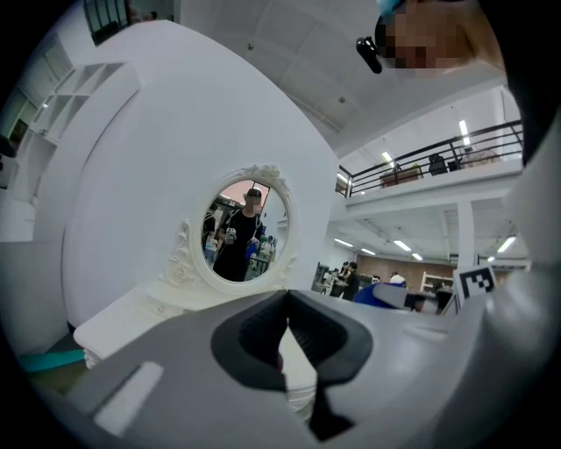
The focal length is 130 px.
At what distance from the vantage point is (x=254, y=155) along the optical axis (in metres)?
0.733

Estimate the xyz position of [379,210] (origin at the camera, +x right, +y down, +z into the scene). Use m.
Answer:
(1.923, -0.293, 2.372)

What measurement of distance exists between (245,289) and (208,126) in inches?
38.10

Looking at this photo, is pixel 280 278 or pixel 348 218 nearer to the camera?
pixel 280 278

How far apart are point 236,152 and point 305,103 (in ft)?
15.422

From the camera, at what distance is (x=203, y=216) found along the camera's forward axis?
0.595 meters

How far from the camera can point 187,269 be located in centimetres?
54.4

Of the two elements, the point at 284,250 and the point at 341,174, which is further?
the point at 341,174

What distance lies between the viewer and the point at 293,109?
35.53 inches

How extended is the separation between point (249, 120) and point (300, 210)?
0.695m

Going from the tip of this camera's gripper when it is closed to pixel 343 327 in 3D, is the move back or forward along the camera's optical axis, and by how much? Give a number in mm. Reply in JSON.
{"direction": "back", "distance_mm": 57}

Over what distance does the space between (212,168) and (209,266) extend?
510 millimetres

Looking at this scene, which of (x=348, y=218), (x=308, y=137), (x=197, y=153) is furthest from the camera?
(x=348, y=218)

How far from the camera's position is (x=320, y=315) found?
0.228 ft

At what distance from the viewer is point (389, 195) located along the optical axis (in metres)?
2.136

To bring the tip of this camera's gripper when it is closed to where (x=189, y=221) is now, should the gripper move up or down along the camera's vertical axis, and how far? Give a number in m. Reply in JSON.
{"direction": "up", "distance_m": 0.068}

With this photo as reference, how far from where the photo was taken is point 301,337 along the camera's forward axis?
0.281ft

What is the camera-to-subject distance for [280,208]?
0.814 m

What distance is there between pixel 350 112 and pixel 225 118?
475.8 centimetres

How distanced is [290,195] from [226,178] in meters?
0.375

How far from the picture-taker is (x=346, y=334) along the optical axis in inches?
1.88

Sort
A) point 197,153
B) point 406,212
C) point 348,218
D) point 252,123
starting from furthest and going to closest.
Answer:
point 348,218 > point 406,212 > point 252,123 > point 197,153

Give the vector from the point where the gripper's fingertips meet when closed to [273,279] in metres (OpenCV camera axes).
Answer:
(-0.069, 0.253, 0.596)

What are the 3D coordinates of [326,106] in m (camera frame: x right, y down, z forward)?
(1.358, -3.856, 3.380)

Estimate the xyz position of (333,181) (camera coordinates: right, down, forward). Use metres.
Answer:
(0.397, -0.347, 1.022)

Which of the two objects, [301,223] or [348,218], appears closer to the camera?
[301,223]

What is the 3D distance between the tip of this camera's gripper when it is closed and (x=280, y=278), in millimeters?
669
